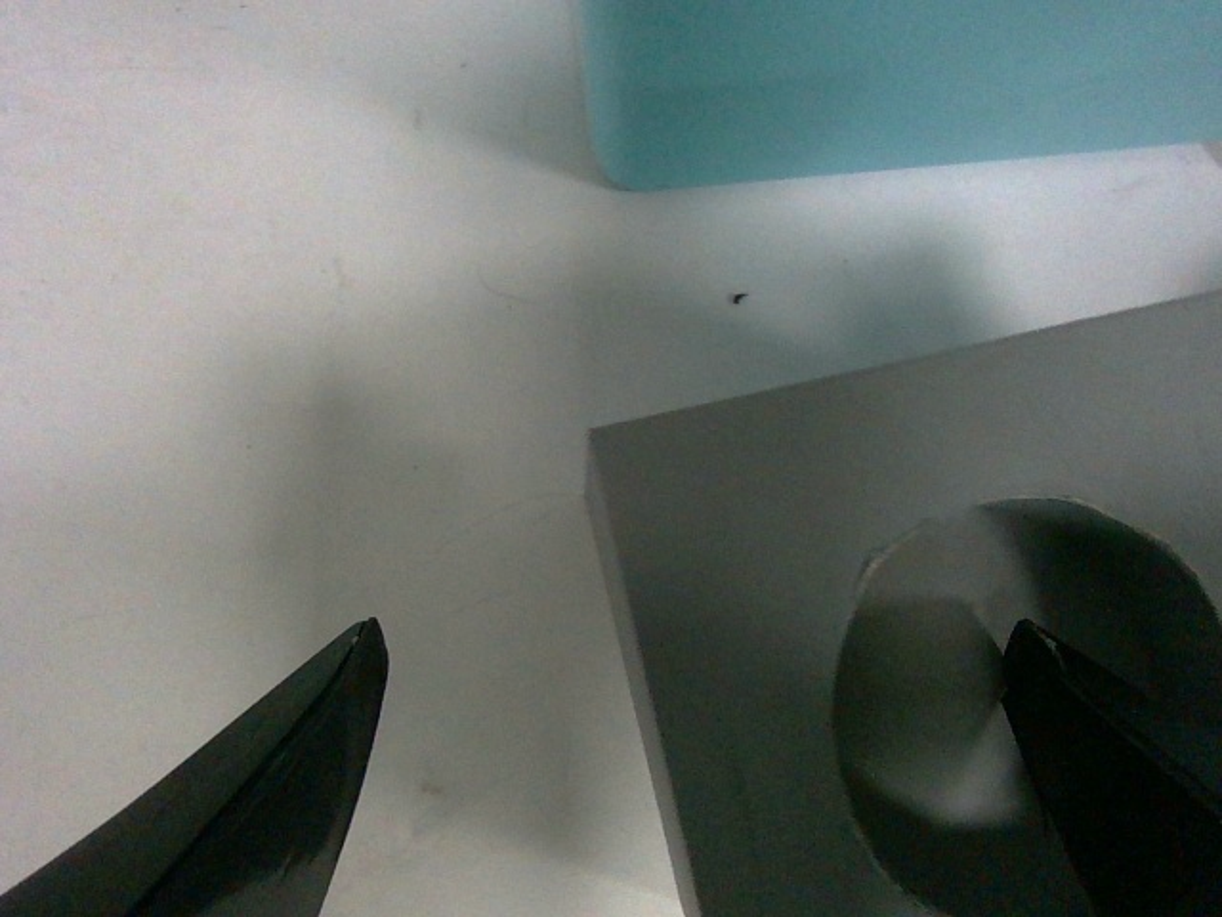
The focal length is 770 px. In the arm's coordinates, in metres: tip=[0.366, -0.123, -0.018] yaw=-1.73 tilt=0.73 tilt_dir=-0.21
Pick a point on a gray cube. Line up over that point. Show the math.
Gray cube: pixel (764, 495)
Where the gripper would land: (676, 629)
Offset right in the picture ≈ 0.009 m
Offset up in the picture ≈ 0.017 m
Picture right, in the arm's axes = (cos(yaw), sin(yaw)) = (cos(-1.73), sin(-1.73)) = (-0.159, -0.987)
Picture up, in the arm's axes = (-sin(yaw), cos(yaw)) = (0.987, -0.159)
Move = offset right × picture right + offset up × picture up = 0.009 × (-0.159, -0.987) + 0.017 × (0.987, -0.159) = (0.015, -0.012) m
New position = tip + move = (0.366, -0.123) + (0.015, -0.012) = (0.381, -0.135) m
Length of the move = √(0.015² + (-0.012)²) = 0.019 m
Lined up already (within 0.02 m)? 0.019 < 0.02, so yes
